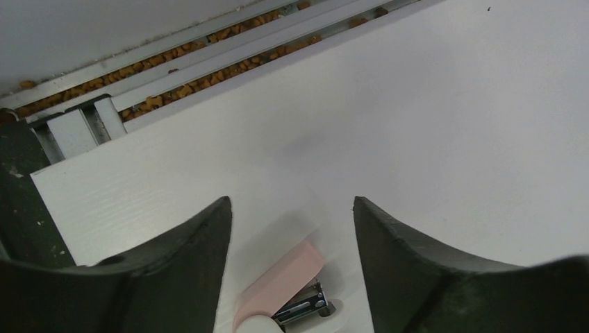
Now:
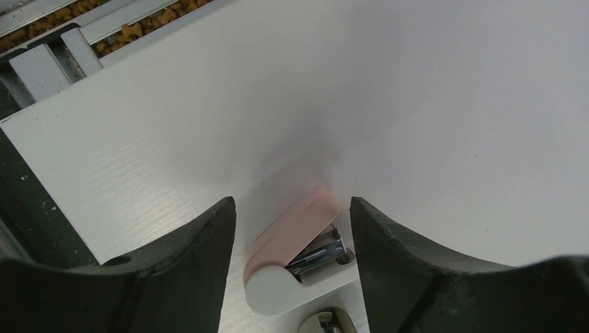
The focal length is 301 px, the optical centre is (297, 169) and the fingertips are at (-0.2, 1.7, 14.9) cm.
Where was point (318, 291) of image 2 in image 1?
out of view
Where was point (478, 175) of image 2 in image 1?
[447, 237]
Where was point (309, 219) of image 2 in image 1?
[295, 273]
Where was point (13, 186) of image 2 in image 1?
[28, 230]
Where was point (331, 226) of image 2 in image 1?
[315, 280]
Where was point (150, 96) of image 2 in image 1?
[164, 158]
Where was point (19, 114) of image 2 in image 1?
[50, 168]
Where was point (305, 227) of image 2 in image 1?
[291, 280]
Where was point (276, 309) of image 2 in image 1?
out of view
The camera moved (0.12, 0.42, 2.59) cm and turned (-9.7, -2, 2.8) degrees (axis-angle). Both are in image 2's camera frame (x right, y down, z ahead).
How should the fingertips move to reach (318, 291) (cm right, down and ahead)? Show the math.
In image 1: out of view, so can't triangulate
Depth ~ 15.1 cm
Right of the camera = (x - centre x) * depth / focal length = (318 - 297) * 15.1 / 301 = 1.1 cm
Down from the camera = (y - centre y) * depth / focal length = (291 - 169) * 15.1 / 301 = 6.1 cm
From the fingertips = (right, down, depth) - fingertips = (1.1, 6.1, 15.1) - (-0.2, 1.7, 14.9) = (1.3, 4.4, 0.2) cm
Between the fingers? no
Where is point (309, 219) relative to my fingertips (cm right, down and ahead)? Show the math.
In image 1: (295, 273)
Lens distortion: small
Without the rotation = (295, 273) rotated by (9.7, 2, -2.8) degrees = (309, 218)
Parallax in y = 218 - 219 = -1 px, too small to triangulate
Depth ~ 15.1 cm
Right of the camera = (x - centre x) * depth / focal length = (309 - 297) * 15.1 / 301 = 0.6 cm
Down from the camera = (y - centre y) * depth / focal length = (219 - 169) * 15.1 / 301 = 2.5 cm
From the fingertips = (right, down, depth) - fingertips = (0.6, 2.5, 15.1) - (-0.2, 1.7, 14.9) = (0.8, 0.8, 0.2) cm
Between the fingers? yes
